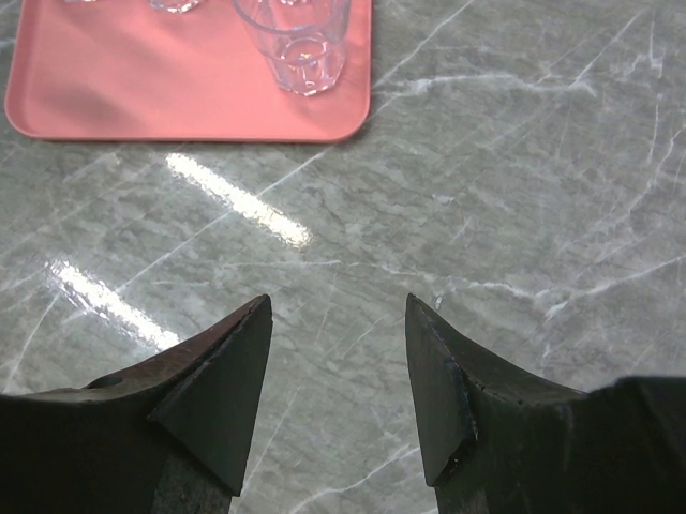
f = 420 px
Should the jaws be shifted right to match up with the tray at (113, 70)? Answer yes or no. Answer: no
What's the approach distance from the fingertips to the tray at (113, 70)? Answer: approximately 27.6 centimeters
